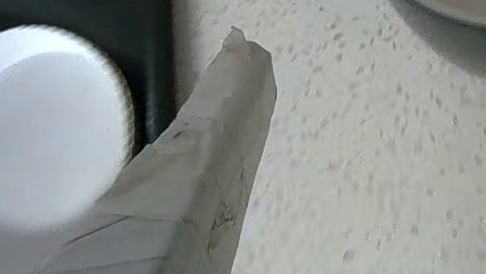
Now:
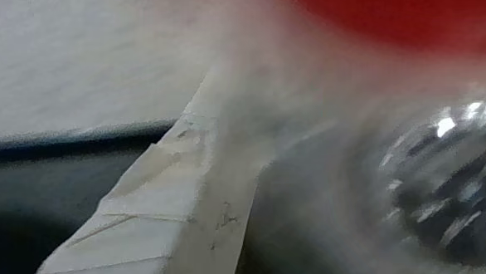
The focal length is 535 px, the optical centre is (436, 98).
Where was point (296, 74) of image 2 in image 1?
out of view
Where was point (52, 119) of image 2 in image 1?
out of view
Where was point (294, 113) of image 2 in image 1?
out of view
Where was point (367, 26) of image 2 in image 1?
out of view
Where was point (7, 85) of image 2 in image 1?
out of view
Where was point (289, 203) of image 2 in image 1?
out of view
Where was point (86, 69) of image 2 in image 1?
out of view
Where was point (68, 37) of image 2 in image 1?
out of view
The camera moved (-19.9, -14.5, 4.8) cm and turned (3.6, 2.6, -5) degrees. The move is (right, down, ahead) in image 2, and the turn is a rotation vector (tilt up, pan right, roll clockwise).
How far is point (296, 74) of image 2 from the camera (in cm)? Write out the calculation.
In image 1: out of view, so can't triangulate
Depth: about 18.2 cm
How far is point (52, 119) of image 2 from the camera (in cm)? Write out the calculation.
In image 1: out of view, so can't triangulate
Depth: about 20.8 cm
